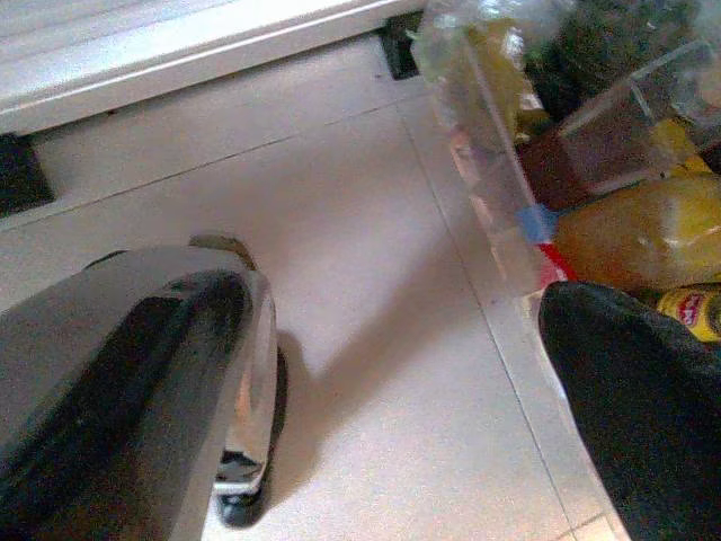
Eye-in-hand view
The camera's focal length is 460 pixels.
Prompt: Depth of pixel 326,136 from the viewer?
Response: 59.1 centimetres

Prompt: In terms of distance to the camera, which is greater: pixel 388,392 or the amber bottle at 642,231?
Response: pixel 388,392

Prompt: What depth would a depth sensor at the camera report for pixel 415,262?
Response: 58.5 centimetres

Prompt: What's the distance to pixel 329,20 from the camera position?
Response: 48.5 centimetres

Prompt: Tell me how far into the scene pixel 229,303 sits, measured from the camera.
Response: 9.1 centimetres

